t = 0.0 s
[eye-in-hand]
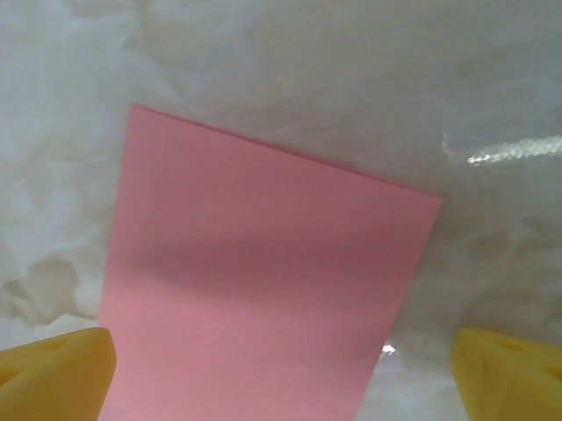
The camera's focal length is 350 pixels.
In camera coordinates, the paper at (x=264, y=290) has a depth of 11 centimeters.
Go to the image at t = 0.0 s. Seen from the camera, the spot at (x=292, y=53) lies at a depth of 9 centimeters.
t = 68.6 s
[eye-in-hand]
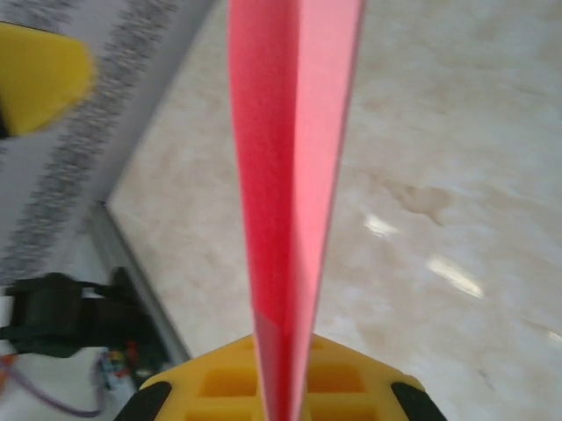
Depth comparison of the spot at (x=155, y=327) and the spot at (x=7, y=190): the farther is the spot at (x=7, y=190).
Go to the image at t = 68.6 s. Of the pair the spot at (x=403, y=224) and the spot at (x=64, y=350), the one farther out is the spot at (x=64, y=350).
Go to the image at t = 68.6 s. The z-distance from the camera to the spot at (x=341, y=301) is 30 centimeters.
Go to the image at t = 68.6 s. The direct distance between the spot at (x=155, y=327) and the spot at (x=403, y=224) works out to 33 centimeters.
